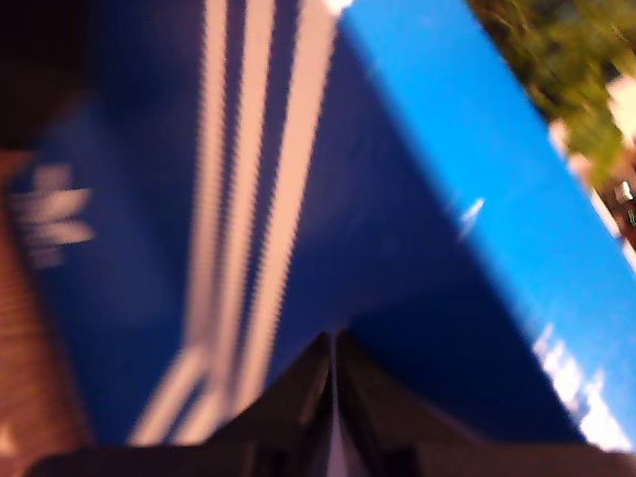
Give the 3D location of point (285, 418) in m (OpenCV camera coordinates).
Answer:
(-0.006, 0.032, 0.087)

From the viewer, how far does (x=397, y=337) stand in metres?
0.115

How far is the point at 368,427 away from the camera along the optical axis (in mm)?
85

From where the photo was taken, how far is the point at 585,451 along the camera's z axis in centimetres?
5.5

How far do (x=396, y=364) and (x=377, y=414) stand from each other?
1.16 inches

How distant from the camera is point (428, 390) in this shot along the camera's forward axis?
11.0 cm

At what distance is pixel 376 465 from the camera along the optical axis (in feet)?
0.257

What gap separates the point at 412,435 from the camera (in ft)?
0.263

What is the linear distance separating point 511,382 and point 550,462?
4.3 centimetres

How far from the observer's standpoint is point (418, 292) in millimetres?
109

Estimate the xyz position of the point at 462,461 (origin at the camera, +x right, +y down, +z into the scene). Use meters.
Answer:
(0.016, 0.025, 0.055)

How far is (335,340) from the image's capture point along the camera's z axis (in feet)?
0.418

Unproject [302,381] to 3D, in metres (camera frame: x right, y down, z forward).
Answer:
(-0.003, 0.030, 0.102)

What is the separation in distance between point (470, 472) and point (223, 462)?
0.089ft

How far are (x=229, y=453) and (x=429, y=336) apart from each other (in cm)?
6.1

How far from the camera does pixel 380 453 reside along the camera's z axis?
2.97 inches
